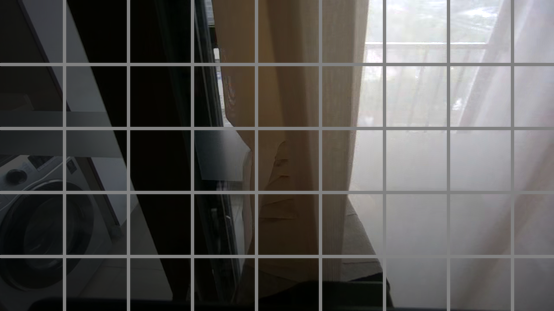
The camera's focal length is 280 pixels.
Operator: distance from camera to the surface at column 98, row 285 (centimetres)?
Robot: 154.8 cm
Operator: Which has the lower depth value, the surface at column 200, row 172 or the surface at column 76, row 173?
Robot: The surface at column 200, row 172
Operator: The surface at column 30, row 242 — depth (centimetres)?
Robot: 117.5 cm
